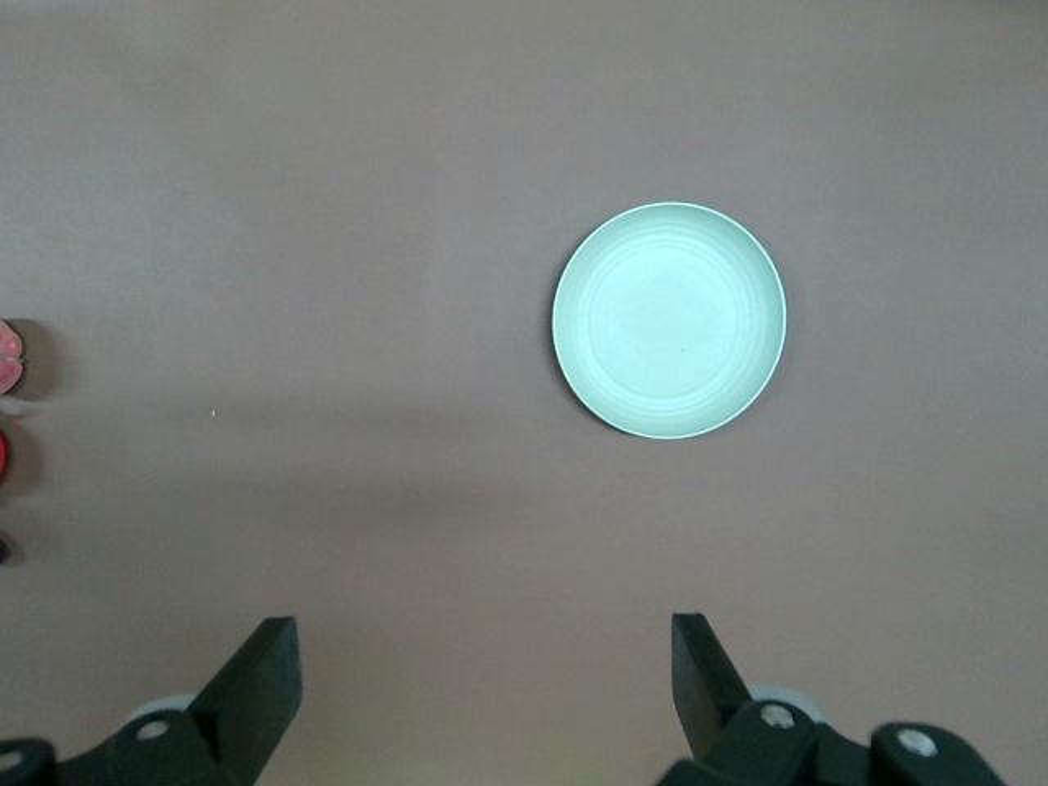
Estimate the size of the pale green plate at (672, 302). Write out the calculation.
Physical size ≈ 22.3 cm
Edge pixels: (668, 203), (668, 438)
Size in pixels = 438 - 203 = 235 px
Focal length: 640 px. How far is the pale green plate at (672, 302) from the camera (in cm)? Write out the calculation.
Depth = focal length × physical size / size in pixels = 640 × 22.3 / 235 = 60.7 cm
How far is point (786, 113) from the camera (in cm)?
59.9
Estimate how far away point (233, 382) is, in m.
0.622
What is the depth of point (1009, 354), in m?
0.624
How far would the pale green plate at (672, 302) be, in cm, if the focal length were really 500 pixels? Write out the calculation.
Depth = focal length × physical size / size in pixels = 500 × 22.3 / 235 = 47.4 cm
